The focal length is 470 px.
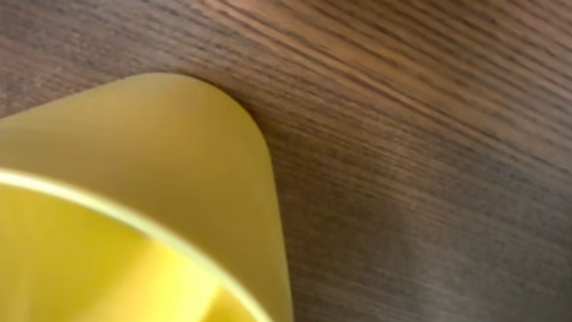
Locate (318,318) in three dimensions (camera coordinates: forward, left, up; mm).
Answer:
(167, -12, -57)

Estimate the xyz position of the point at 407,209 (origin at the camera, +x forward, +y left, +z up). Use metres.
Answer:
(0.148, -0.039, -0.016)

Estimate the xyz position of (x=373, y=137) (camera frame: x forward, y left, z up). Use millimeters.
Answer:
(139, -26, 7)

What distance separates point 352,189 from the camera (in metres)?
0.146

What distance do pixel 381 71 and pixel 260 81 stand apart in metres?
0.034

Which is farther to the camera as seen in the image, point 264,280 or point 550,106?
point 550,106

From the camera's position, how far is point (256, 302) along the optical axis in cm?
6.1

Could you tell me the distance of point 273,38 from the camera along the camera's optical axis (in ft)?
0.426

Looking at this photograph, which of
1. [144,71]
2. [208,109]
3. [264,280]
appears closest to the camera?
[264,280]

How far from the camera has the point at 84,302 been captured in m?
0.124

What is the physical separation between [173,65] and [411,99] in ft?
0.222

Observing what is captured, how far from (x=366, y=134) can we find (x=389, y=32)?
0.096 feet

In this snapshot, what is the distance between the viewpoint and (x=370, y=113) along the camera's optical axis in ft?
0.448

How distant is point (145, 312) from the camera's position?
126 mm

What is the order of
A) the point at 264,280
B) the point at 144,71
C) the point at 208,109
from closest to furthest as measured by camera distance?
the point at 264,280, the point at 208,109, the point at 144,71

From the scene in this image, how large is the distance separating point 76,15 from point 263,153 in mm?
62

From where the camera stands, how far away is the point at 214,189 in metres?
0.075

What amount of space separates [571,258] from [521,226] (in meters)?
0.023

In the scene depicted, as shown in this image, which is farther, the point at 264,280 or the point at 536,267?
the point at 536,267

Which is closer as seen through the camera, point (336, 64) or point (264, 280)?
point (264, 280)

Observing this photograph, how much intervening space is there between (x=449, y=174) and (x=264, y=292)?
0.096 meters

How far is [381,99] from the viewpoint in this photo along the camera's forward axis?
5.31 inches

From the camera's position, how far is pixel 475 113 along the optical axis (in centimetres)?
13.5
